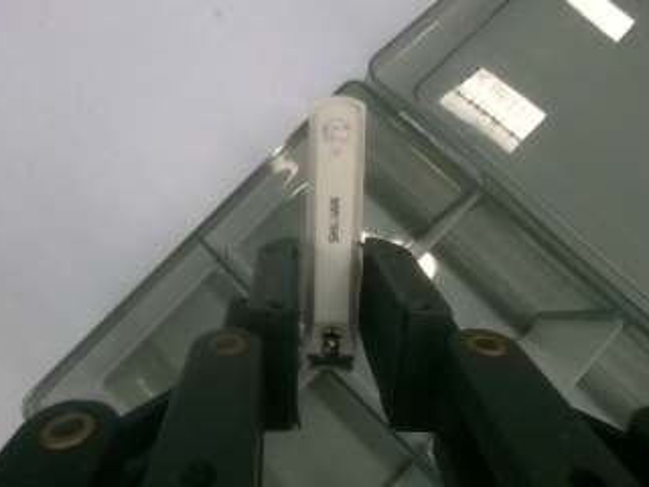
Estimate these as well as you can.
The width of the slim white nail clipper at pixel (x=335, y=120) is 1.0 cm.
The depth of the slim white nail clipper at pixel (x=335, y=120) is 8.5 cm.
